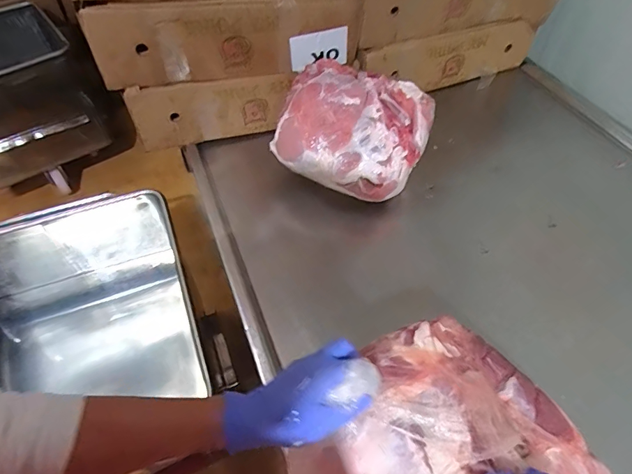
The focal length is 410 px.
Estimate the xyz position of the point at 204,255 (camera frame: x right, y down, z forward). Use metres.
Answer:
(-0.501, 0.083, 1.827)

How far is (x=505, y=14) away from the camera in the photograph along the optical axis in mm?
1129

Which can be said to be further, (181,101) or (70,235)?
(70,235)

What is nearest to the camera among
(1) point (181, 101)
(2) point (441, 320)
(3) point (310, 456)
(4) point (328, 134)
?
(3) point (310, 456)

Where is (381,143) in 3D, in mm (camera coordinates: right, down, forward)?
(139, -198, 863)

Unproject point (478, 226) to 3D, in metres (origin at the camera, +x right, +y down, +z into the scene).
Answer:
(0.369, -0.025, 0.928)

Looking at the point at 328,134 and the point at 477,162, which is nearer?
the point at 328,134

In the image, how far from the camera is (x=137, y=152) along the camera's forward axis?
213.9 centimetres

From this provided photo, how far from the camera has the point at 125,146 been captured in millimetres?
2129

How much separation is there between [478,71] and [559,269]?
66.7 centimetres

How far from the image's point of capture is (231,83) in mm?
956

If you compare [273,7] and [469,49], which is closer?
[273,7]

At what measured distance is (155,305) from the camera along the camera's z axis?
144.6 centimetres

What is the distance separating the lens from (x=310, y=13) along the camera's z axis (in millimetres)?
881

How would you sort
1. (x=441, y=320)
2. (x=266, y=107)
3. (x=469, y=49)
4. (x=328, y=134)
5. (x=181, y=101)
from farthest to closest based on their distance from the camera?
(x=469, y=49) → (x=266, y=107) → (x=181, y=101) → (x=328, y=134) → (x=441, y=320)

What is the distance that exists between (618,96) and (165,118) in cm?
131.9

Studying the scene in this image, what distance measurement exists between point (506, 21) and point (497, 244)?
67.9cm

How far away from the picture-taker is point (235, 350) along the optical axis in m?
1.403

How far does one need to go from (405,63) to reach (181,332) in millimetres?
1100

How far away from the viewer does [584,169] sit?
103.5 centimetres

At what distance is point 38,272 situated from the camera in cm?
119.6

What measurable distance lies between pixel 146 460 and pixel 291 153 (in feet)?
2.148

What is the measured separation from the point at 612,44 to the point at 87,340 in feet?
6.251
